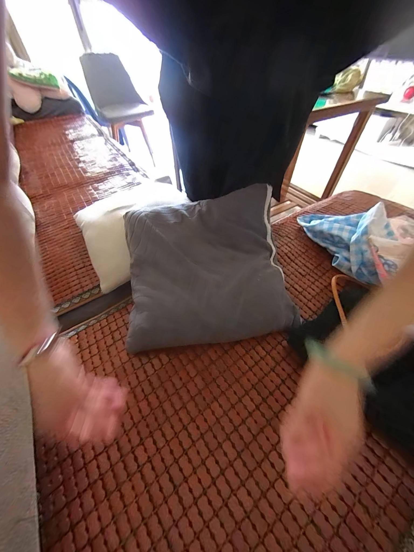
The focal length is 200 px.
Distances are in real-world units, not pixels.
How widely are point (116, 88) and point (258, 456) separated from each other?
2590mm

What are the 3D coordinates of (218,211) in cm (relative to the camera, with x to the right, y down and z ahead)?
(2.9, -16.5, 52.0)

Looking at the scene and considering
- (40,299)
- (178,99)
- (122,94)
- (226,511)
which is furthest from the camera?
(122,94)

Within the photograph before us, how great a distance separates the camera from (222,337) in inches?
17.74

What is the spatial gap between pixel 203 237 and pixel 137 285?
0.201m

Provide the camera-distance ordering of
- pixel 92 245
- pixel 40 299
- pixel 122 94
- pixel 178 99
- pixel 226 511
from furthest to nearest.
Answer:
1. pixel 122 94
2. pixel 92 245
3. pixel 178 99
4. pixel 226 511
5. pixel 40 299

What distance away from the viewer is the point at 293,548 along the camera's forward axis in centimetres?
29.3

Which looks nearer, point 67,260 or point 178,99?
point 178,99

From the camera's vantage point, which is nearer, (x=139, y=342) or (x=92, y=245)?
(x=139, y=342)

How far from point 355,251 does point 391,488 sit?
0.465 metres

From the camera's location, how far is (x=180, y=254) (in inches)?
19.71

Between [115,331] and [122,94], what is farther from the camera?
[122,94]

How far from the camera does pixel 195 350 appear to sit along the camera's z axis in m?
0.471

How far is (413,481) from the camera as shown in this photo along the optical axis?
328mm

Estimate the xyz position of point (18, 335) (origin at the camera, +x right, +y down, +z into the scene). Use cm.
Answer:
(-20.7, 6.5, 22.4)

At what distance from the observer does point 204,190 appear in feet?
2.201

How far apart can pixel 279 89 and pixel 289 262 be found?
41.0 cm

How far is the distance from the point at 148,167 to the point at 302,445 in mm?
2287

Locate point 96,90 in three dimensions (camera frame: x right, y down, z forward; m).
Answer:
(-0.947, -1.599, 1.757)

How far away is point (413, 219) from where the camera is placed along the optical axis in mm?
742

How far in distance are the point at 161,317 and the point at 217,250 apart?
0.209m

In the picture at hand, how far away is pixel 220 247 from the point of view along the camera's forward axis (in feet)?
1.662

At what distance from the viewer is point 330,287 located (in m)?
0.559
